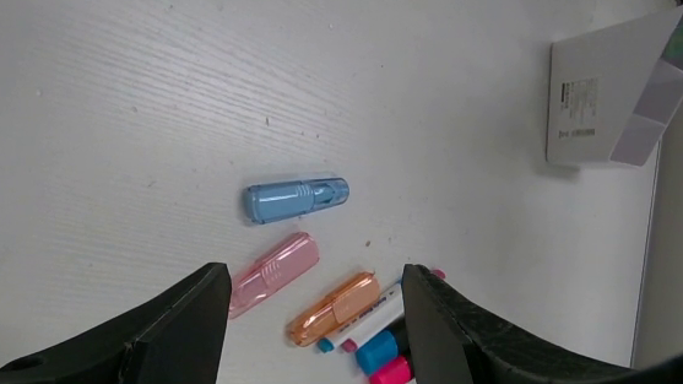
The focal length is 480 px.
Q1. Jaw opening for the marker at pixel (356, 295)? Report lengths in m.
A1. I'd put it at 0.025 metres.

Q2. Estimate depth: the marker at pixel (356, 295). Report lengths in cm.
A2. 38.0 centimetres or so.

